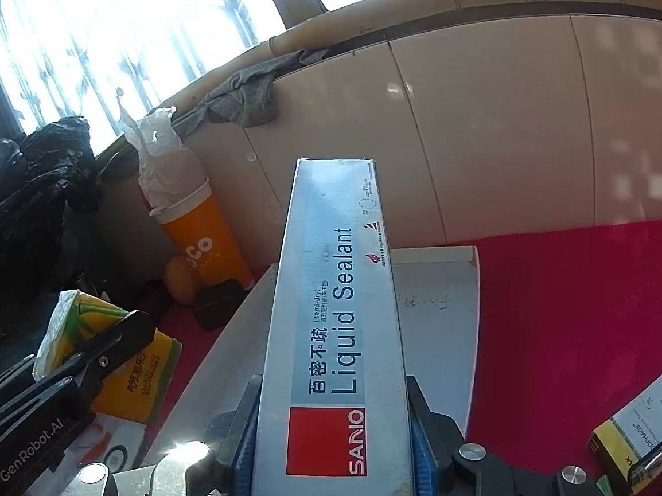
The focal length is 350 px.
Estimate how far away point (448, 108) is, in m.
0.315
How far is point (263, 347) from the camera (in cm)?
39.0
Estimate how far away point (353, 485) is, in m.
0.081
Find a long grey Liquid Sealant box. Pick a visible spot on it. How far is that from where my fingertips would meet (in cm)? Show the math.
Where the fingertips would meet: at (334, 398), depth ~ 12.9 cm
Long grey Liquid Sealant box: at (334, 450), depth ~ 8.7 cm
Ahead = object depth - fingertip depth = 8.7 - 12.9 = -4.2 cm
Right of the fingertips ~ 0.0 cm
Down from the fingertips ~ 0.3 cm
Distance = sqrt(ahead**2 + right**2 + down**2) = sqrt((-4.2)**2 + 0.0**2 + 0.3**2) = 4.2 cm
